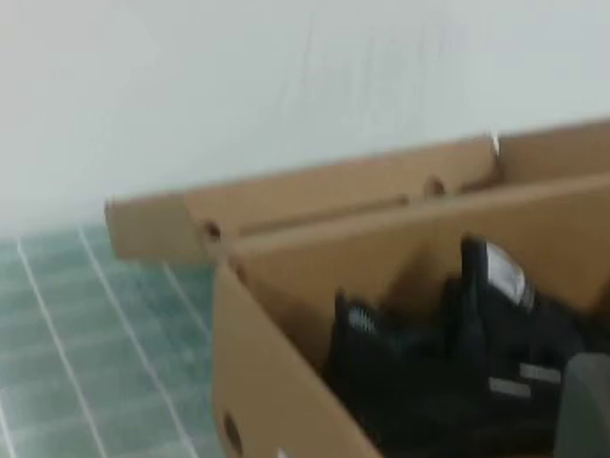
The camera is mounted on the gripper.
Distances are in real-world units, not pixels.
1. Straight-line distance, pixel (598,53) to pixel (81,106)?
around 44.6 centimeters
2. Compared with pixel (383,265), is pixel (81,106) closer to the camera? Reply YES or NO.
NO
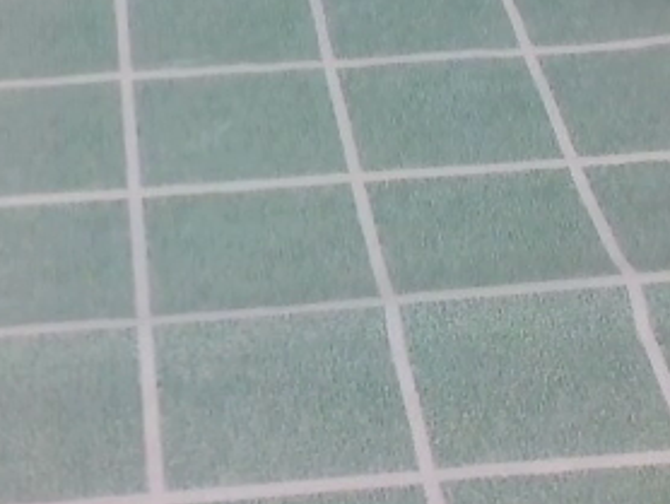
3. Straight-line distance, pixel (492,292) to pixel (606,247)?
around 2.7 centimeters
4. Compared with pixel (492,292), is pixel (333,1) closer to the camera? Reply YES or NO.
NO
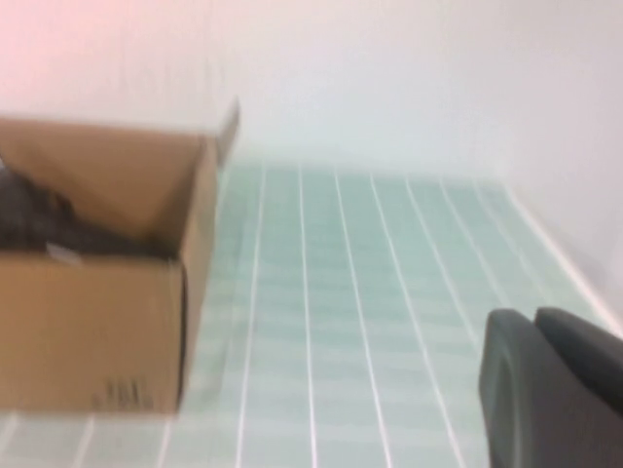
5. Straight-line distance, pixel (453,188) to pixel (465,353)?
around 33.0 centimeters
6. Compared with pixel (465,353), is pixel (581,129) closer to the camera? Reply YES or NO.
NO
